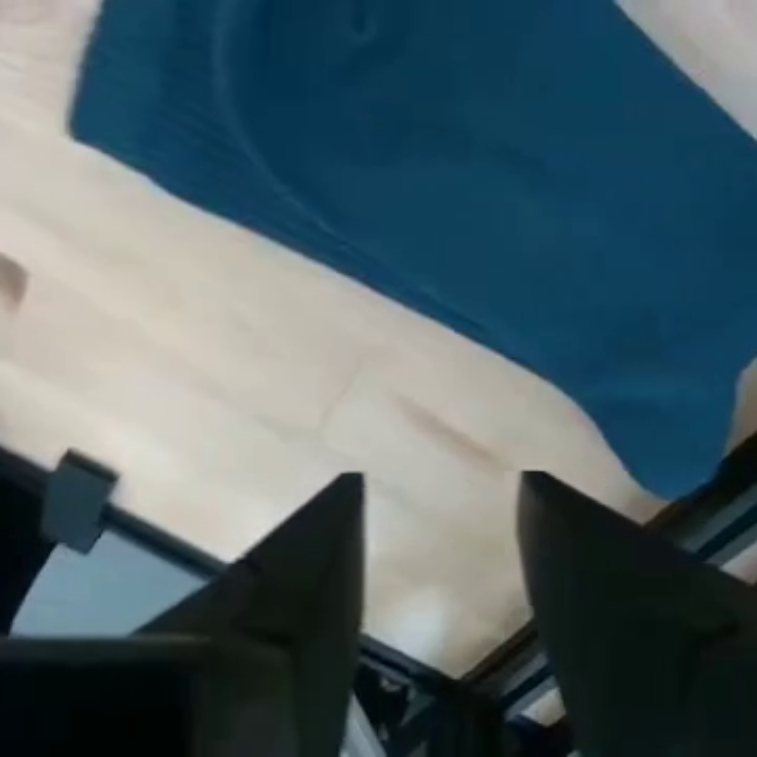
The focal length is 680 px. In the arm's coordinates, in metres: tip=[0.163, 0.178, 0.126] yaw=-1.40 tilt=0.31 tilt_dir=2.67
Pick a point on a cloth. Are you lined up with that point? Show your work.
Cloth: at (476, 190)
Going straight down, the gripper lands at: (484, 222)
Offset right in the image: about -0.004 m
Offset up in the image: about 0.009 m
Image right, in the arm's axes = (cos(yaw), sin(yaw)) = (cos(-1.40), sin(-1.40)) = (0.170, -0.985)
Image up, in the arm's axes = (-sin(yaw), cos(yaw)) = (0.985, 0.170)
Move = offset right * image right + offset up * image up = -0.004 * (0.170, -0.985) + 0.009 * (0.985, 0.170) = (0.008, 0.005) m
New position = tip + move = (0.163, 0.178) + (0.008, 0.005) = (0.171, 0.183) m
Length of the move = sqrt(0.008^2 + 0.005^2) = 0.009 m
Lined up (within 0.02 m)? 0.009 < 0.02, so yes
